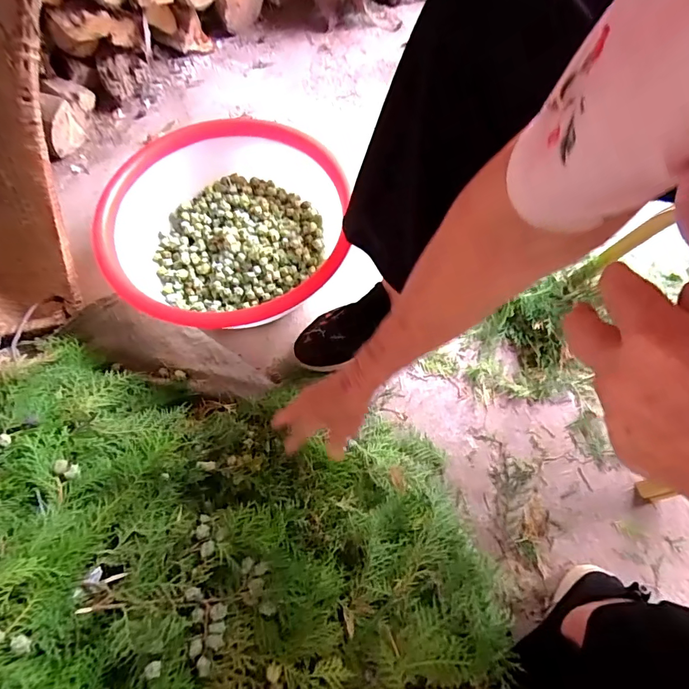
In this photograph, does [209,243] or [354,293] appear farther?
[209,243]

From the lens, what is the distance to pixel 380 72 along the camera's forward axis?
0.845 m

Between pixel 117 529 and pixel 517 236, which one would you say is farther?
pixel 117 529

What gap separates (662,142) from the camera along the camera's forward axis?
0.188 meters

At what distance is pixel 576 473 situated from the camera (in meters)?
0.557

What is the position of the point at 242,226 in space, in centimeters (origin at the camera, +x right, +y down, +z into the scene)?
(-16.0, -18.4, 65.7)

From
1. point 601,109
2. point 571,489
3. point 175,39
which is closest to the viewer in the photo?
point 601,109

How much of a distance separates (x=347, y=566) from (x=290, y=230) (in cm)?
47.7

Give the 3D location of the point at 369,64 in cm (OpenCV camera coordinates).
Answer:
(5.2, -57.5, 86.0)

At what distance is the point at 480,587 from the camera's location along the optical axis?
1.580 ft

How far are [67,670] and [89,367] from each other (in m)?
0.333

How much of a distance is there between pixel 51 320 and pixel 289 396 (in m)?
0.354

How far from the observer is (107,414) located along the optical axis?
515 mm

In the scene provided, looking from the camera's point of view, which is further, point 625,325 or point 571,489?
point 571,489

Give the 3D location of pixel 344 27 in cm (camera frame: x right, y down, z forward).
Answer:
(-0.1, -68.6, 90.7)

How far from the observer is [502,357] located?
625 millimetres

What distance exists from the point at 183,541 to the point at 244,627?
0.101 meters

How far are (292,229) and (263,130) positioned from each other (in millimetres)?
158

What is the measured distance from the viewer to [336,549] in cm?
48.1

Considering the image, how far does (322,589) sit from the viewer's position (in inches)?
17.22

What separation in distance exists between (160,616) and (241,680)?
93mm

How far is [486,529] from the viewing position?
533 mm

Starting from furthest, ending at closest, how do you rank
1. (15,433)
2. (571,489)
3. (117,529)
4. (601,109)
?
(571,489) → (15,433) → (117,529) → (601,109)
